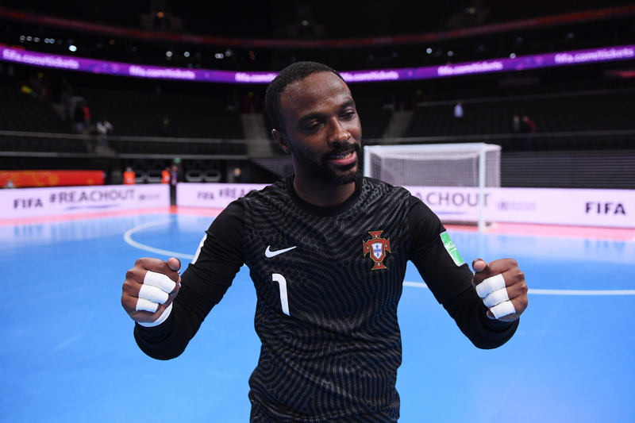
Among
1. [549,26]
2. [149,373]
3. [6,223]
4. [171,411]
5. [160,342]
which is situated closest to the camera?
[160,342]

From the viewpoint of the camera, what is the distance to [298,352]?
4.76 ft

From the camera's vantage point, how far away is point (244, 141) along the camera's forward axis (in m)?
21.4

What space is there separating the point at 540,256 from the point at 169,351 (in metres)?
8.19

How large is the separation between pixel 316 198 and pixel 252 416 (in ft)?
2.67

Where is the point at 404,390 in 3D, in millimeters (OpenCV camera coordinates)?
(677, 1398, 3404)

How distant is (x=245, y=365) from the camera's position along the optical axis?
3.83 m

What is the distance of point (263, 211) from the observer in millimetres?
1616

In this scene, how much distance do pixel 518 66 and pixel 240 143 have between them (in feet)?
48.7

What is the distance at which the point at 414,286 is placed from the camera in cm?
647

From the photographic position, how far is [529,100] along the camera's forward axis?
21250 millimetres

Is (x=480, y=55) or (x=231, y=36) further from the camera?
(x=231, y=36)

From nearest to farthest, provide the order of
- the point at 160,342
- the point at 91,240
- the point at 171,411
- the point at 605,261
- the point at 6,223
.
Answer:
the point at 160,342
the point at 171,411
the point at 605,261
the point at 91,240
the point at 6,223

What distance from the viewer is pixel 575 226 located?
39.5 feet

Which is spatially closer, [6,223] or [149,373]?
[149,373]

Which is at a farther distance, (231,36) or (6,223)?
(231,36)

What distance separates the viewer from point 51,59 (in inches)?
888

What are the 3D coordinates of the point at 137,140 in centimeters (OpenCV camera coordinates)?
(-860, -338, 2091)

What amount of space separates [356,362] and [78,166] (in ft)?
71.0

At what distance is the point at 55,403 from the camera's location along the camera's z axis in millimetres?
3217

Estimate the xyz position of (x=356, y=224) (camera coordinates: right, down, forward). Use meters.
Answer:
(0.14, 0.04, 1.55)

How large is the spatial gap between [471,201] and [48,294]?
33.9 ft

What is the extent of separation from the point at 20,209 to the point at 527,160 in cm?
1853
